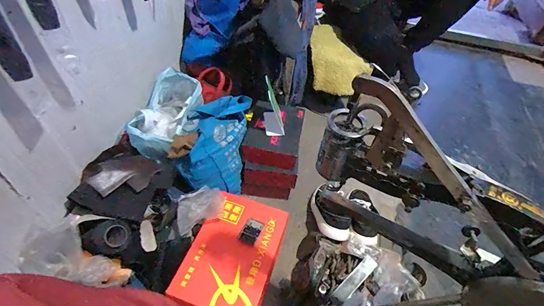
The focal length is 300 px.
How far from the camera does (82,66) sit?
0.59 metres

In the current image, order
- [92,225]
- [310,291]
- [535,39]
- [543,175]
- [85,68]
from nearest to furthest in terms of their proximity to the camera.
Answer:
[85,68] < [92,225] < [310,291] < [543,175] < [535,39]

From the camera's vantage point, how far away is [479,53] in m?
1.68

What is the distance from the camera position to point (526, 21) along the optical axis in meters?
1.65

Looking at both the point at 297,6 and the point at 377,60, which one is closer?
the point at 297,6

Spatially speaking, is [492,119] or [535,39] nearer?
[492,119]

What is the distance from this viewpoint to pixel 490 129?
4.193 feet

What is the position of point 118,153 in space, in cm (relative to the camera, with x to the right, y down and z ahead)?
(-39.0, 0.1, 76.3)

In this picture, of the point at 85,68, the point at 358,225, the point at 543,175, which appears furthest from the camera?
the point at 543,175

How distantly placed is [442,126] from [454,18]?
1.394ft

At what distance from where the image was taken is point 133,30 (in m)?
0.78

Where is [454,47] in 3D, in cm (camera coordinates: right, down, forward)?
(102.6, -58.9, 168.3)

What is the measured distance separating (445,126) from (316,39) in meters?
0.67

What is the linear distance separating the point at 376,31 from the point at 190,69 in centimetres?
81.9

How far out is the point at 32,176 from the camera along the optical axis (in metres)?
0.61

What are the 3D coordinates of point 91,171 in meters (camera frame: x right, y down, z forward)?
(-0.425, 0.042, 0.705)

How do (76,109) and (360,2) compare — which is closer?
(76,109)

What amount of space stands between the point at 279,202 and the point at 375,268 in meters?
0.33

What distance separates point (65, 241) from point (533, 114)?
71.01 inches

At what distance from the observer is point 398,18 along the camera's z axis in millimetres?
1238

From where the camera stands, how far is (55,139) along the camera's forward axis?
0.62 meters

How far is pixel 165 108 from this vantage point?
0.89 meters

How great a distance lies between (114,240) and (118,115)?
1.073 feet
